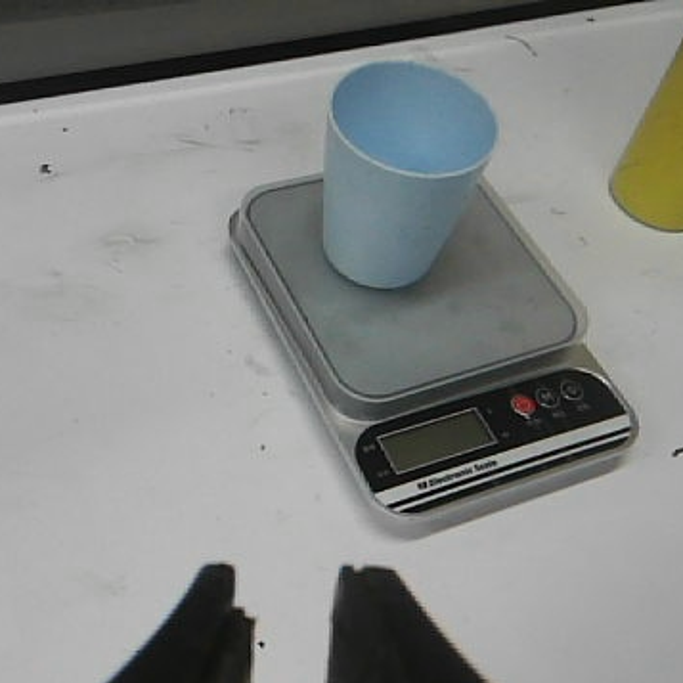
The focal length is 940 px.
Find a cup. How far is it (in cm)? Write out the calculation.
Position in the image: (412, 134)
Edge pixels: (342, 272), (437, 69)
Span in the image = √((437 - 342)² + (272 - 69)²) = 224 px
True span ≈ 10.0 cm
Depth = focal length × true span / span in the image = 940 × 10.0 / 224 = 42.0 cm
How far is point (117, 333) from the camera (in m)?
0.47
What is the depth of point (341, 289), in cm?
45.6
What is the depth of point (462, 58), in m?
0.65
